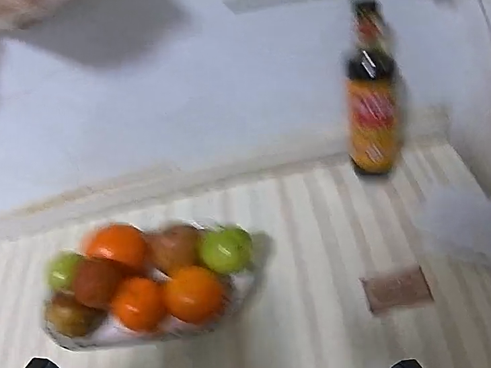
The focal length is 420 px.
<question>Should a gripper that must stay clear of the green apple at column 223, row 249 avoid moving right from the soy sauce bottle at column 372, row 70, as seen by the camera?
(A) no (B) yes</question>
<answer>A</answer>
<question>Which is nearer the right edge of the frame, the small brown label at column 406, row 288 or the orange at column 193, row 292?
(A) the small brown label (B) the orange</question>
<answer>A</answer>
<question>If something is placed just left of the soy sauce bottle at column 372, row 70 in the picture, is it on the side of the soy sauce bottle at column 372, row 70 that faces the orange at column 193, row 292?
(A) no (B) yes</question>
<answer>B</answer>
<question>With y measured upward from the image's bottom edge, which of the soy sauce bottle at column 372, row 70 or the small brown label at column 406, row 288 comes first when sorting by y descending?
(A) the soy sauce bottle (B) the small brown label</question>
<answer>A</answer>
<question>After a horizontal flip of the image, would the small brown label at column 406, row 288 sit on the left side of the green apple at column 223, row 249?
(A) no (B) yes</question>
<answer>B</answer>
